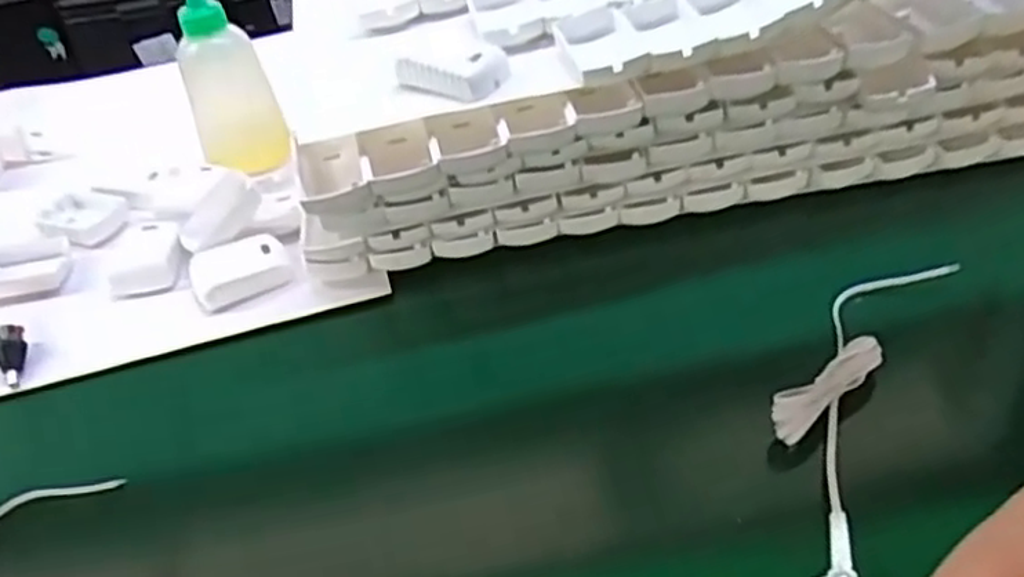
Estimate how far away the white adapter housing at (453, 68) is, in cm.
50.8
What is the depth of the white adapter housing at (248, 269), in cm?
57.0
